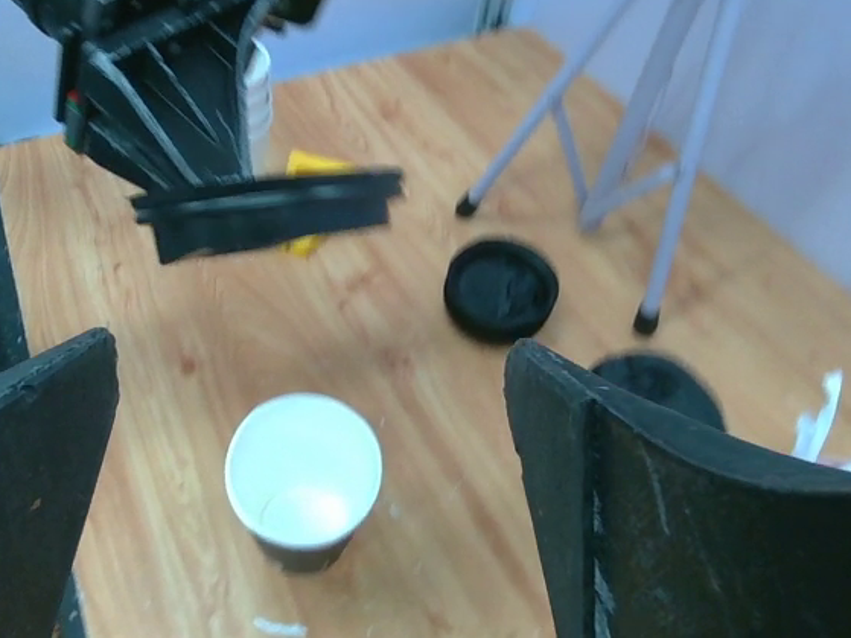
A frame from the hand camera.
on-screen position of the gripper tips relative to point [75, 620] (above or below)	above
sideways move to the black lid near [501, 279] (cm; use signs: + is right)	15
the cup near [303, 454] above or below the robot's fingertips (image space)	below
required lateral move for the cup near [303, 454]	left
